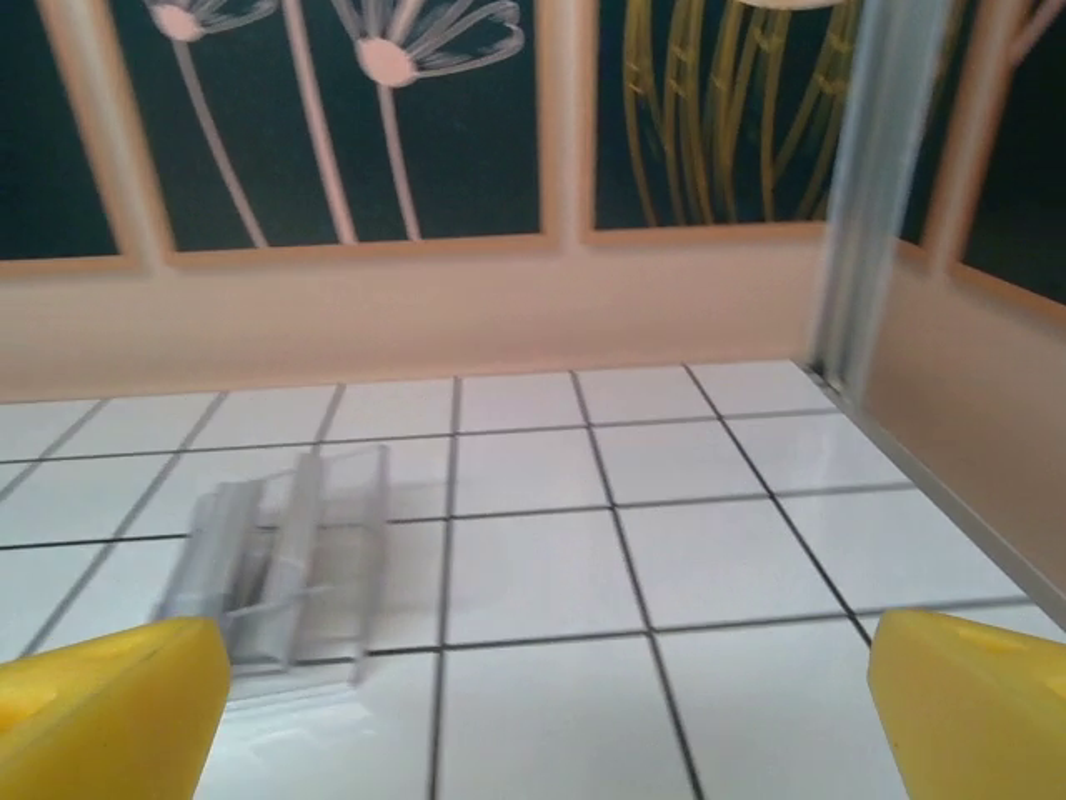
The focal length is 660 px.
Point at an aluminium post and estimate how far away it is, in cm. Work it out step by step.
Location: (866, 184)
Opposite edges: (831, 189), (906, 206)
Size in pixels = sqrt((906 - 831)**2 + (206 - 189)**2) = 77 px
Real size ~ 6.1 cm
Depth = focal length * real size / size in pixels = 660 * 6.1 / 77 = 52.3 cm
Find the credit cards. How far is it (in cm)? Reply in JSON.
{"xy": [275, 559], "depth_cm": 27.2}
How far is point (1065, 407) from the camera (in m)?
0.39
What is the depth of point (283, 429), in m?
0.50
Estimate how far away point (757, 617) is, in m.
0.32
